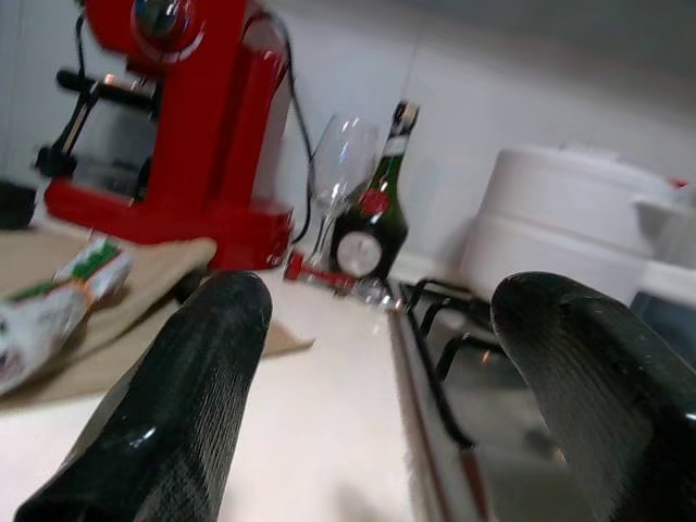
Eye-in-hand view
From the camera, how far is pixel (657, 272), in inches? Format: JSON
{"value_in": 18}

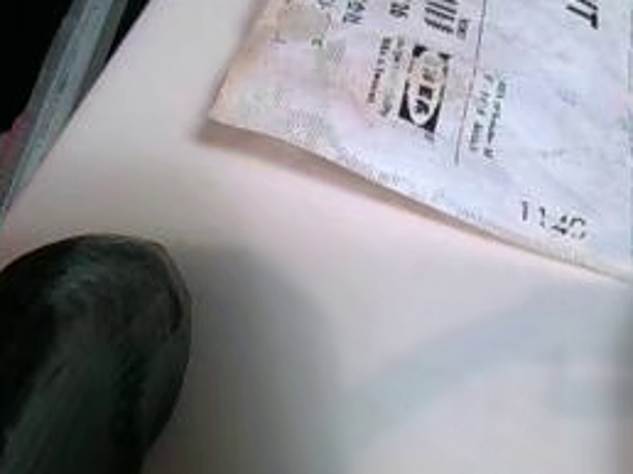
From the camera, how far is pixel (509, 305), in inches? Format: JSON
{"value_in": 5}

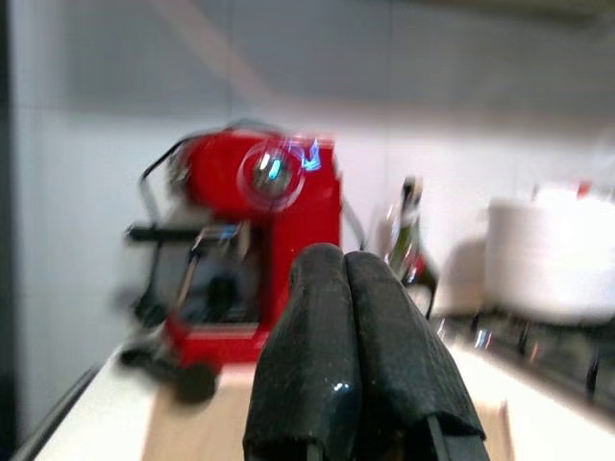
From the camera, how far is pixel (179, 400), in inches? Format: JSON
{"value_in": 15}

